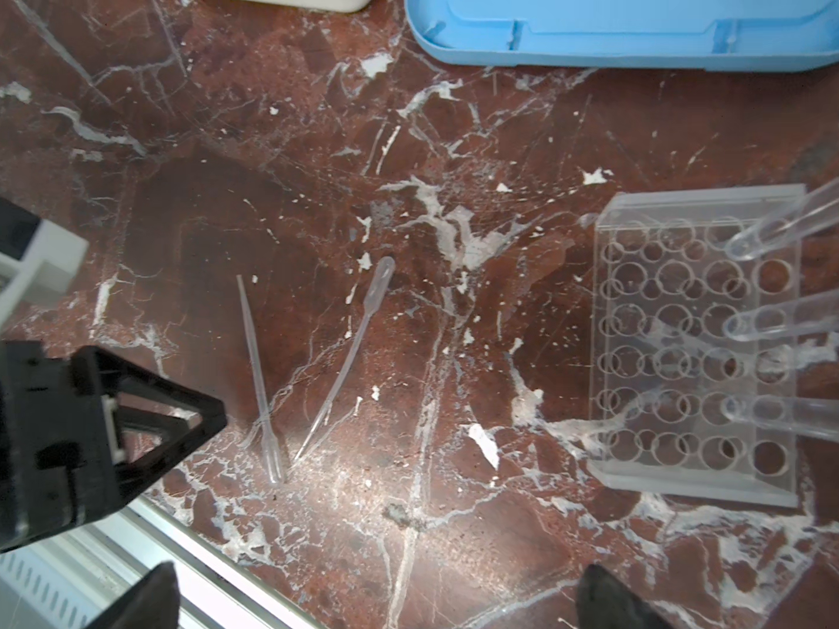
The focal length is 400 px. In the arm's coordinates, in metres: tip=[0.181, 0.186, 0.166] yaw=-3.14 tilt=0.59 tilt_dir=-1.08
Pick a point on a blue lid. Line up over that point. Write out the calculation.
Blue lid: at (717, 35)
Spot straight below the gripper: (444, 454)
Error right in the image ≈ 0.145 m
Error up in the image ≈ 0.214 m
Image right, in the arm's axes = (cos(yaw), sin(yaw)) = (cos(-3.14), sin(-3.14)) = (-1.000, -0.002)
Image up, in the arm's axes = (-sin(yaw), cos(yaw)) = (0.002, -1.000)
Move = error right × image right + error up × image up = 0.145 × (-1.000, -0.002) + 0.214 × (0.002, -1.000) = (-0.145, -0.214) m
New position = tip + move = (0.181, 0.186) + (-0.145, -0.214) = (0.036, -0.028) m
Length of the move = √((-0.145)² + (-0.214)²) = 0.258 m
Lined up to begin with (within 0.02 m)? 0.258 ≥ 0.02, so no
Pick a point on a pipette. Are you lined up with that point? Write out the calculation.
Pipette: at (384, 268)
Spot straight below the gripper: (444, 454)
Error right in the image ≈ -0.037 m
Error up in the image ≈ 0.111 m
Image right, in the arm's axes = (cos(yaw), sin(yaw)) = (cos(-3.14), sin(-3.14)) = (-1.000, -0.002)
Image up, in the arm's axes = (-sin(yaw), cos(yaw)) = (0.002, -1.000)
Move = error right × image right + error up × image up = -0.037 × (-1.000, -0.002) + 0.111 × (0.002, -1.000) = (0.037, -0.111) m
New position = tip + move = (0.181, 0.186) + (0.037, -0.111) = (0.218, 0.075) m
Length of the move = √(0.037² + (-0.111)²) = 0.117 m
Lined up (within 0.02 m)? 0.117 ≥ 0.02, so no
